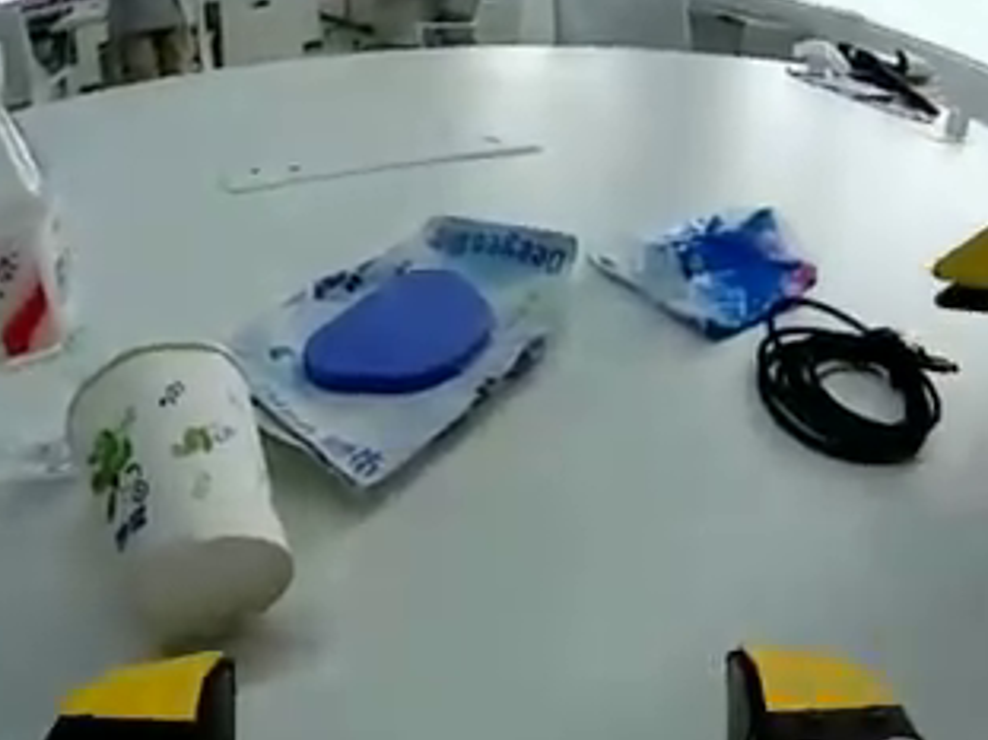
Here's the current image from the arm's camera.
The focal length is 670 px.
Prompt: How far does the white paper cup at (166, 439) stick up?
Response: around 2.5 inches

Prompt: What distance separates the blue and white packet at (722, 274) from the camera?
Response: around 16.1 inches

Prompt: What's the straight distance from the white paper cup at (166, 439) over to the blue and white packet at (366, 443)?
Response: around 3.6 inches

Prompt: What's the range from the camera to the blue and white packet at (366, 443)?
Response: around 10.4 inches

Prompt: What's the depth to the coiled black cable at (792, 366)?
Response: around 12.7 inches

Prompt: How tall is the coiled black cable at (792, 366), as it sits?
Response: around 0.7 inches

